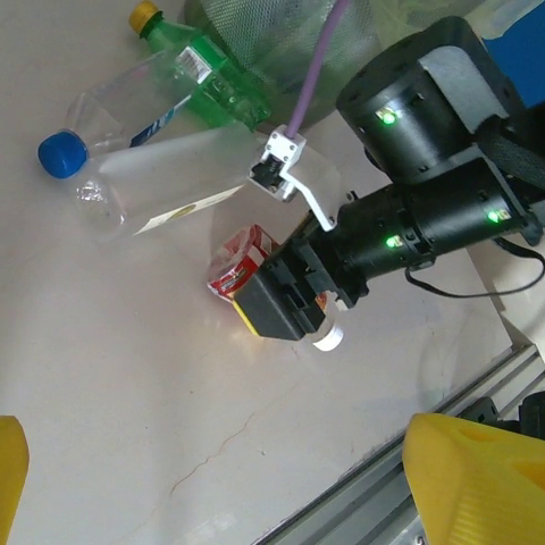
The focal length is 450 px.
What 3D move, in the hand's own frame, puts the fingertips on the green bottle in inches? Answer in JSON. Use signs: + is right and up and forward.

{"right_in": 0.6, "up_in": 1.5, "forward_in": 15.4}

